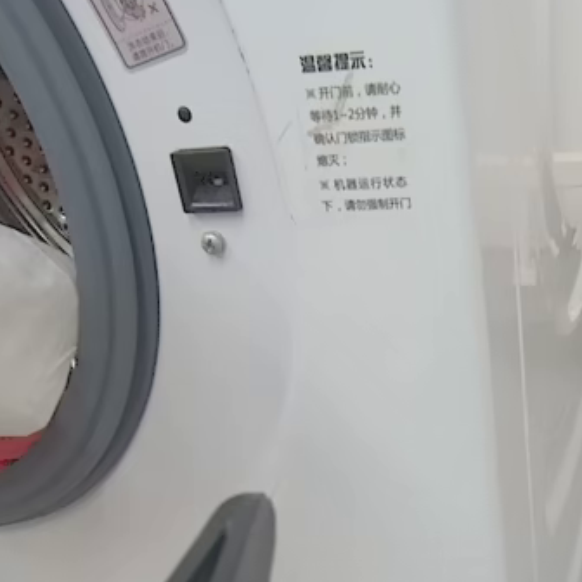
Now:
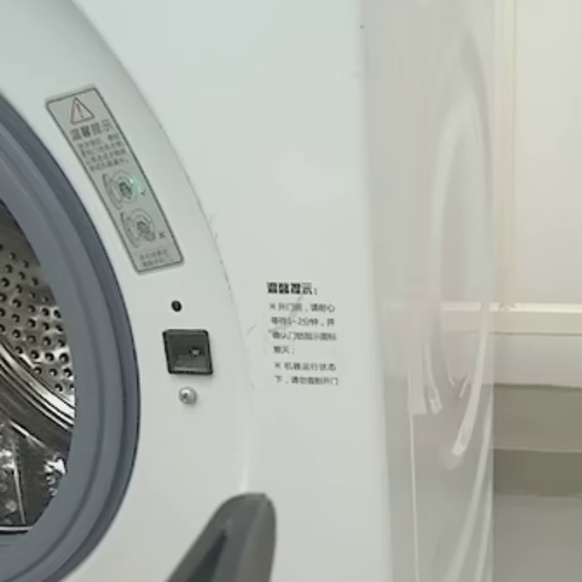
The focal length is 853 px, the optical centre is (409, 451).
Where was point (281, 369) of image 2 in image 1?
[330, 191]
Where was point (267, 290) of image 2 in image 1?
[301, 68]
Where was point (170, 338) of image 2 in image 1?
[182, 163]
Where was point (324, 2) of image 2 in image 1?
out of view
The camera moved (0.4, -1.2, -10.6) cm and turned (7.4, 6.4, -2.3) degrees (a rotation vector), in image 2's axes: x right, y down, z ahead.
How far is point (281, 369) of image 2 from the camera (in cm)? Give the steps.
Match in image 1: (330, 191)
Lens distortion: small
With the camera's turn undone = (330, 191) rotated by (-7.4, -6.4, 2.3) degrees = (245, 300)
Parallax in y = 300 - 369 = -69 px
Pixels from centre = 300 - 451 = -151 px
Depth = (focal length * move down - pixels from centre * move ahead) / parallax = (853 * (-1.2) - (-151) * (-10.6)) / (-69) = (-1023.6 - 1600.6) / (-69) = -2624.2 / (-69) = 38.0 cm
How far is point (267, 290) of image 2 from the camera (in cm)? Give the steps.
Match in image 1: (301, 68)
Lens distortion: small
With the camera's turn undone = (301, 68) rotated by (-7.4, -6.4, 2.3) degrees = (223, 182)
Parallax in y = 182 - 290 = -108 px
Pixels from centre = 182 - 451 = -269 px
Depth = (focal length * move down - pixels from centre * move ahead) / parallax = (853 * (-1.2) - (-269) * (-10.6)) / (-108) = (-1023.6 - 2851.4) / (-108) = -3875 / (-108) = 35.9 cm
